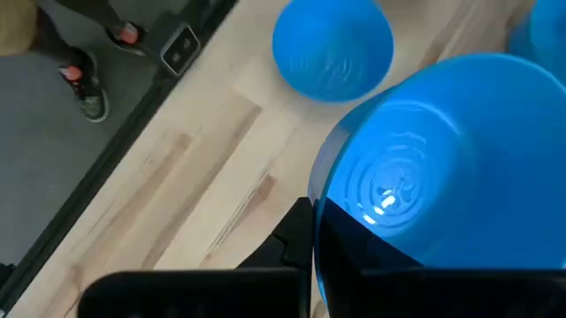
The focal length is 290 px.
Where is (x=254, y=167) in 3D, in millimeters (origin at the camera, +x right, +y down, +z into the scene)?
(-37, 7, 308)

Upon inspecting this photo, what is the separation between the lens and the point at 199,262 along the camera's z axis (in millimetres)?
297

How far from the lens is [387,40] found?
28.5 centimetres

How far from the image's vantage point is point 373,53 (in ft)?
0.991

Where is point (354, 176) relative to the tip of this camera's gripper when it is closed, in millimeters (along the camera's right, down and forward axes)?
(21, -11, 28)

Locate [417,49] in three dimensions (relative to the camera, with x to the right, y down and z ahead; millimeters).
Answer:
(149, -129, 328)

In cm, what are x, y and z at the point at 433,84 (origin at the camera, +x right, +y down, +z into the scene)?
(6.4, -3.4, 12.6)

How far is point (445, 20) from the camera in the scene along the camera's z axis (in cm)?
33.3

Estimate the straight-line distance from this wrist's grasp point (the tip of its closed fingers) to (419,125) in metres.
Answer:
0.070

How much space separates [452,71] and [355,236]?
8.9 centimetres

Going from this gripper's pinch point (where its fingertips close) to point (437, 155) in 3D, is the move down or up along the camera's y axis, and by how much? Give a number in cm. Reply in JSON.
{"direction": "up", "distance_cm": 2.1}

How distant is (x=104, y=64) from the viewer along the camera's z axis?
1018 mm

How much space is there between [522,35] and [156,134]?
0.406 m

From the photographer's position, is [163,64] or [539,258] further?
[163,64]

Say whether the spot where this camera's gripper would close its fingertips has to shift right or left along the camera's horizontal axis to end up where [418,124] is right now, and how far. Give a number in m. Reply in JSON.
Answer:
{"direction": "right", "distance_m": 0.052}

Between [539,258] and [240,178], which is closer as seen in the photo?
[539,258]

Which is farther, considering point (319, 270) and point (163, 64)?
point (163, 64)

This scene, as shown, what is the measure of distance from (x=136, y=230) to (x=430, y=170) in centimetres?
28.5

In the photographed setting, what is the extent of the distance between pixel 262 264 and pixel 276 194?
24.8cm

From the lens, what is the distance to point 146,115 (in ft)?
1.014

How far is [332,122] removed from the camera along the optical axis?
31.6 centimetres

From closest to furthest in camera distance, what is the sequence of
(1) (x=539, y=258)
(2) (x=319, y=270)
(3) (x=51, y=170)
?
(2) (x=319, y=270)
(1) (x=539, y=258)
(3) (x=51, y=170)

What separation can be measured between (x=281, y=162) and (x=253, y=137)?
42mm

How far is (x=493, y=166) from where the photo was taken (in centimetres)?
14.0

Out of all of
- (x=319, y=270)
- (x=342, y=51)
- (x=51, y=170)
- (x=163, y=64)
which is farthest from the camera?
(x=51, y=170)

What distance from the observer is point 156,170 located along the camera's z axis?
0.304 meters

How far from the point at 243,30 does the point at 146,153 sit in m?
0.174
